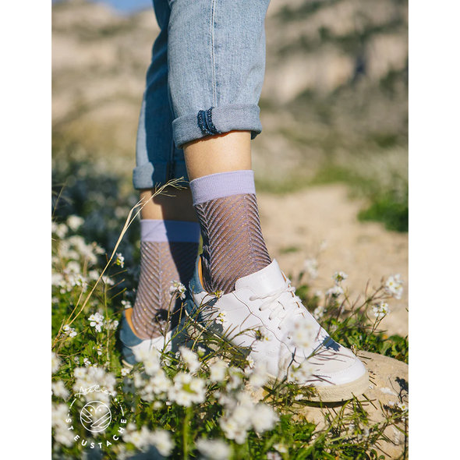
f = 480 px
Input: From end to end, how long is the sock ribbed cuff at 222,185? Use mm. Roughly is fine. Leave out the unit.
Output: 78
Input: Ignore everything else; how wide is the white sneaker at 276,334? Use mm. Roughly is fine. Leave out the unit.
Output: 96
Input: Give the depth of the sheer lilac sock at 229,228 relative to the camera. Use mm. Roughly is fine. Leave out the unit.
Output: 611
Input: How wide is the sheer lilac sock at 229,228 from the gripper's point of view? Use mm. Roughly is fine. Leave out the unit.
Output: 73
